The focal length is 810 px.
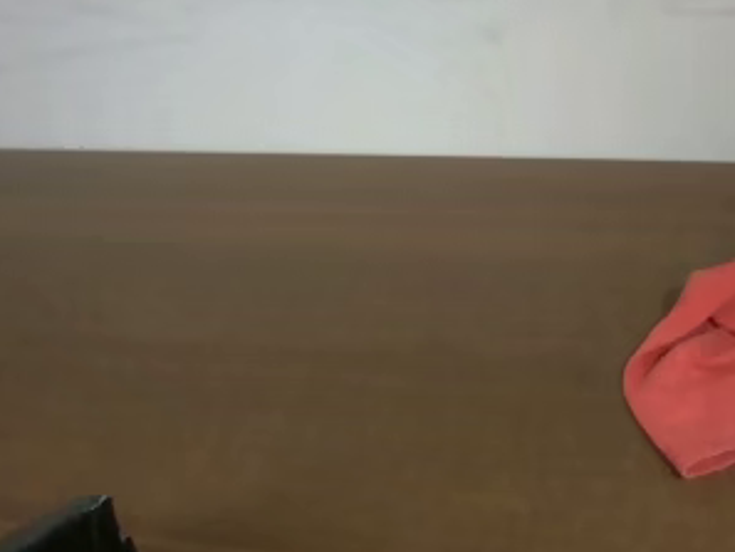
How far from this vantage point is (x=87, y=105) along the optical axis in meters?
0.693

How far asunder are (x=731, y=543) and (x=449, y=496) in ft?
0.365

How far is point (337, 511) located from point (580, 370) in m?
0.136

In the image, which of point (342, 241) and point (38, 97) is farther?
point (38, 97)

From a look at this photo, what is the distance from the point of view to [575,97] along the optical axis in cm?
58.4

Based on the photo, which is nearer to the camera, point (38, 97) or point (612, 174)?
point (612, 174)

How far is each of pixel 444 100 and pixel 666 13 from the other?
0.579 feet

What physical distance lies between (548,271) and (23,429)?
28.3 centimetres

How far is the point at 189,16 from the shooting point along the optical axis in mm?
631

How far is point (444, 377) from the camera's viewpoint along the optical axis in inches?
15.60

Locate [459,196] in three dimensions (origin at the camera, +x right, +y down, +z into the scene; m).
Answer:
(0.067, -0.057, 0.569)

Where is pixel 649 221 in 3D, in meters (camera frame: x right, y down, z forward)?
(0.186, -0.036, 0.508)

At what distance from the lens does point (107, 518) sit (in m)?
0.099

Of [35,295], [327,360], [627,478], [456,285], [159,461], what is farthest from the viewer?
[35,295]

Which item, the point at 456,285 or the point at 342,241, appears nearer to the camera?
the point at 456,285

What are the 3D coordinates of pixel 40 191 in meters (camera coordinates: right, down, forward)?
(-0.240, -0.064, 0.644)

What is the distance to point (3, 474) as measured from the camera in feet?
1.238

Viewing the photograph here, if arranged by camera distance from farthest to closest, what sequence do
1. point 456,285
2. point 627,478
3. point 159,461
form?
point 456,285 > point 159,461 > point 627,478

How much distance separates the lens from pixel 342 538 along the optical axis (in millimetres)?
320

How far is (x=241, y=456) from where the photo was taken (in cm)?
36.7

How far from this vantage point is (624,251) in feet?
1.575

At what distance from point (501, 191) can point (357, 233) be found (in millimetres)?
110

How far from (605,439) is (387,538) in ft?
0.340
